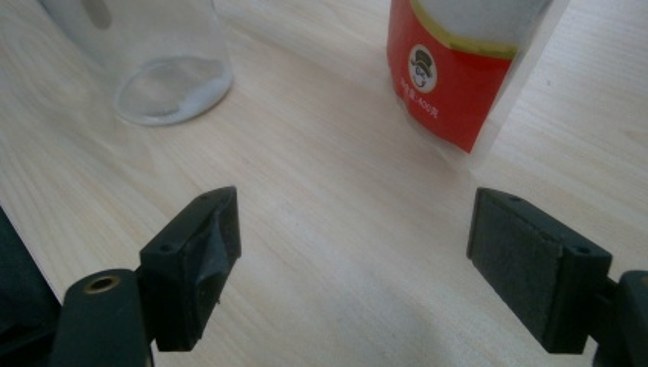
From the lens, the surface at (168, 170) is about 17 centimeters away.
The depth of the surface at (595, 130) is 18 centimeters.
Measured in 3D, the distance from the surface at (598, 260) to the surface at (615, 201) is 12 centimeters.
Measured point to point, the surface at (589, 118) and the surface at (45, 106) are 33 centimeters apart.
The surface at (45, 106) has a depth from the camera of 21 centimeters.
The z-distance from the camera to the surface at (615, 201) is 15 centimeters.
